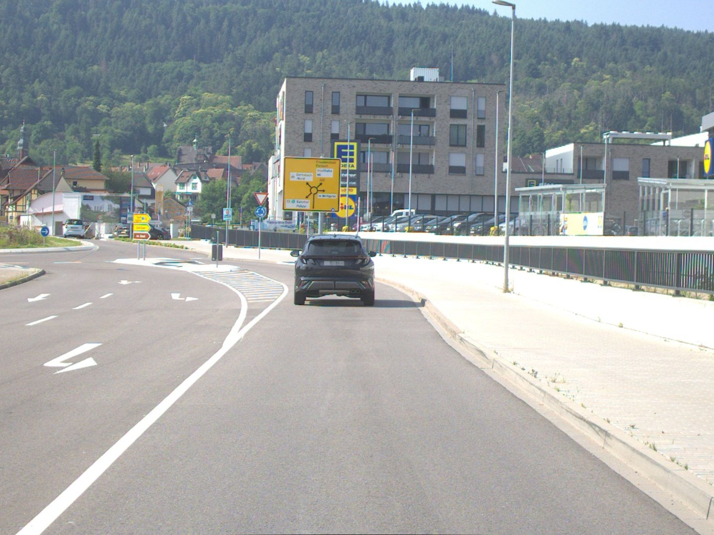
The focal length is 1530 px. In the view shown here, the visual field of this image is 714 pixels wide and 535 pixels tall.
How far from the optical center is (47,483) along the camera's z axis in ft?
31.6

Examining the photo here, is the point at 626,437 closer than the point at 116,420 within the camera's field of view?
Yes

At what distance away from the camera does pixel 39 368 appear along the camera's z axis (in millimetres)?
18226

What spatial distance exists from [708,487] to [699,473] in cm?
53

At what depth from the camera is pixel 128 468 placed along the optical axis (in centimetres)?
1024

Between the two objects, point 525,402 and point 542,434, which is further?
point 525,402

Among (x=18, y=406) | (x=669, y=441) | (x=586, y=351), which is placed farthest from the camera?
(x=586, y=351)

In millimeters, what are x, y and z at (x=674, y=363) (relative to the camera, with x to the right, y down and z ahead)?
(3761, 1131, 18151)

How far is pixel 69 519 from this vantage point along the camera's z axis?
27.7 feet

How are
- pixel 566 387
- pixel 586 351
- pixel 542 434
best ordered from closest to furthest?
1. pixel 542 434
2. pixel 566 387
3. pixel 586 351

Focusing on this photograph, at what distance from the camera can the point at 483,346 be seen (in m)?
21.0

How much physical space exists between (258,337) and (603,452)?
12972mm

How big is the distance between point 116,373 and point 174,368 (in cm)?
97

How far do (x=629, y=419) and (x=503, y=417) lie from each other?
1427mm

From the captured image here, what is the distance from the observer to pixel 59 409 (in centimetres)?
1375

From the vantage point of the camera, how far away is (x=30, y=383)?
1624 cm

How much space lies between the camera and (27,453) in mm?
11072

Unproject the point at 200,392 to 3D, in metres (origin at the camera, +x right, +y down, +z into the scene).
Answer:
(-1.57, 1.25, 15.40)

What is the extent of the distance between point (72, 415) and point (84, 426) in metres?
0.81

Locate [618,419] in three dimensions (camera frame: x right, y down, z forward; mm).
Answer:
(2116, 1219, 12375)

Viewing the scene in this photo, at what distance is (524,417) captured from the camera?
1343 cm

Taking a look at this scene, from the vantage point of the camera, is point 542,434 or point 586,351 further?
point 586,351

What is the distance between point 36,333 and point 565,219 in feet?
179
